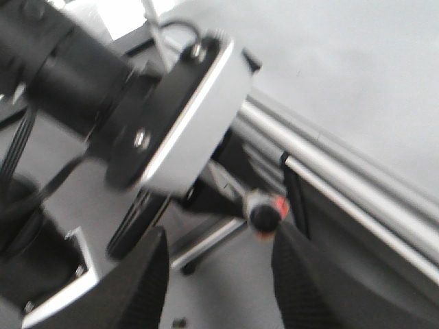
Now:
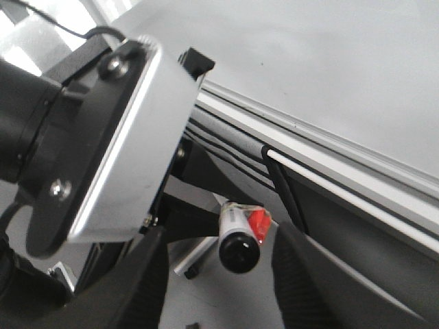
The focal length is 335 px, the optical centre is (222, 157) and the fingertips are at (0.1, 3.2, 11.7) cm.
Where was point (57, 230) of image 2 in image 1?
[136, 171]
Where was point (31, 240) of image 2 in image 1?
[112, 175]
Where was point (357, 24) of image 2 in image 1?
[393, 51]
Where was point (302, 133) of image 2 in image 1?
[322, 146]
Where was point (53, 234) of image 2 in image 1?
[132, 173]
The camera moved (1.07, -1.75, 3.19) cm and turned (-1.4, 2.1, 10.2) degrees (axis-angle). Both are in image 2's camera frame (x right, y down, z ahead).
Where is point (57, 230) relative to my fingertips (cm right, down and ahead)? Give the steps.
In image 1: (136, 171)
Lens distortion: small
Without the rotation = (136, 171) rotated by (1.4, -2.1, -10.2) degrees = (126, 179)
Parallax in x = 126 - 57 = 69 px
Pixels from centre = 126 - 222 = -96 px
Depth = (focal length * move right - pixels from centre * move ahead) / parallax = (335 * 1.07 - (-96) * 3.19) / 69 = (358.45 - (-306.24)) / 69 = 664.69 / 69 = 9.6 cm
Right of the camera = (x - centre x) * depth / focal length = (57 - 222) * 9.6 / 335 = -4.7 cm
Down from the camera = (y - centre y) * depth / focal length = (230 - 157) * 9.6 / 335 = 2.1 cm
From the fingertips = (right, down, depth) - fingertips = (-4.7, 2.1, 9.6) - (0.1, 3.2, 11.7) = (-4.8, -1.1, -2.1) cm
Between the fingers? no
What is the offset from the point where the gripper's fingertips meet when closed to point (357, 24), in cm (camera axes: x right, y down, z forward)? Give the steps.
In image 1: (393, 51)
Lens distortion: small
Without the rotation = (393, 51) rotated by (1.4, -2.1, -10.2) degrees = (357, 16)
Parallax in y = 16 - 24 = -8 px, too small to triangulate
Depth by eye ≈ 20.9 cm
Right of the camera ≈ 8.3 cm
Down from the camera ≈ -8.2 cm
From the fingertips = (right, down, depth) - fingertips = (8.3, -8.2, 20.9) - (0.1, 3.2, 11.7) = (8.2, -11.4, 9.2) cm
Between the fingers? no
